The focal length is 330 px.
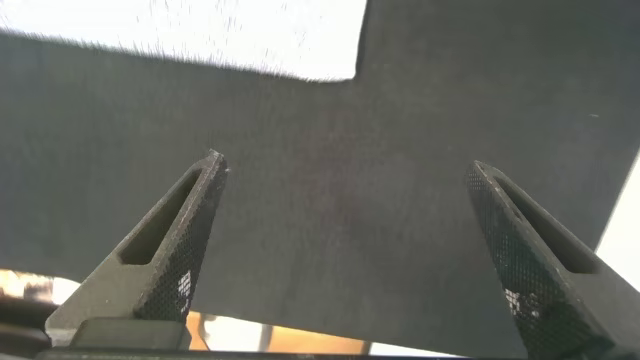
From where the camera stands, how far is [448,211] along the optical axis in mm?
265

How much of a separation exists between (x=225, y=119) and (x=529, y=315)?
0.738ft

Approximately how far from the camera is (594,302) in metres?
0.072

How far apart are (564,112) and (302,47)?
20.5 centimetres

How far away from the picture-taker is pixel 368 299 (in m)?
0.285

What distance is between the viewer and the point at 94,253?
27.6cm

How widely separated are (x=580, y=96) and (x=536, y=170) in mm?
62

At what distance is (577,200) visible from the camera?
0.857ft

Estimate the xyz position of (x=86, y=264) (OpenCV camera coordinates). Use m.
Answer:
(-0.200, 0.070, 0.279)

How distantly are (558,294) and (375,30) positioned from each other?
0.209m

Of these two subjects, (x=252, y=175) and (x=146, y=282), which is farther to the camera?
(x=252, y=175)

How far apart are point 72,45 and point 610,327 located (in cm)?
32.5

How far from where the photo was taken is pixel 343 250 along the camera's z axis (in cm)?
27.5

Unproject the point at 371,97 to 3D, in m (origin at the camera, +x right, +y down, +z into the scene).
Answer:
(0.041, -0.065, 0.245)

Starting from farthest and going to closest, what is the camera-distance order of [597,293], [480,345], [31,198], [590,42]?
[480,345], [31,198], [590,42], [597,293]

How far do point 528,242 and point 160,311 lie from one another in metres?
0.098

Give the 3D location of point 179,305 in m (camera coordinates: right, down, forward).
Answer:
(-0.038, 0.034, 0.090)

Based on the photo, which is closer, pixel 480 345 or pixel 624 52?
pixel 624 52

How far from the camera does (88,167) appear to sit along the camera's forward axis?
260mm

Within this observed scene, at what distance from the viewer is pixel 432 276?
27.9cm

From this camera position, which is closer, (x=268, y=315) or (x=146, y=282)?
(x=146, y=282)

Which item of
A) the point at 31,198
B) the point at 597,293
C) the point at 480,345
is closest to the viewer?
the point at 597,293

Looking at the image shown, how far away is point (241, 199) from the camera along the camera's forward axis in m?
0.266
